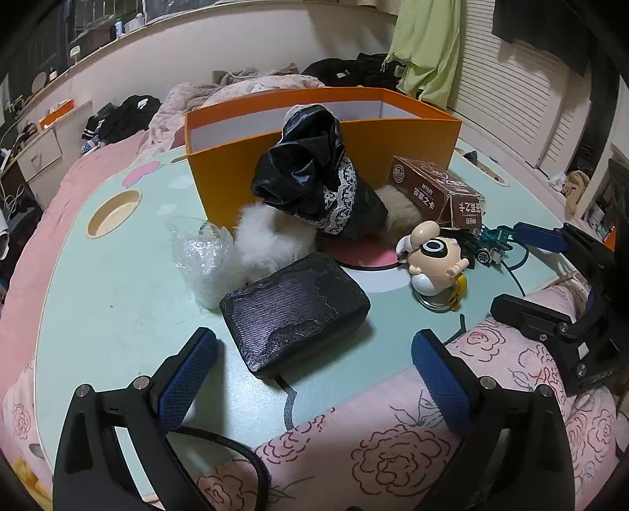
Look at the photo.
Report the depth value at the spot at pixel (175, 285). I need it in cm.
About 13.7 centimeters

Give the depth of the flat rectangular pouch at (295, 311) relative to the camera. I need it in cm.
About 9.9 centimeters

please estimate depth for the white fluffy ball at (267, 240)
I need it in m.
About 0.126 meters

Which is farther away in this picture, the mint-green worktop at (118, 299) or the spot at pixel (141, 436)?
The mint-green worktop at (118, 299)

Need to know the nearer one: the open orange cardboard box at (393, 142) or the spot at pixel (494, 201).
The open orange cardboard box at (393, 142)

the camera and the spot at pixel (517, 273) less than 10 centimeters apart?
No

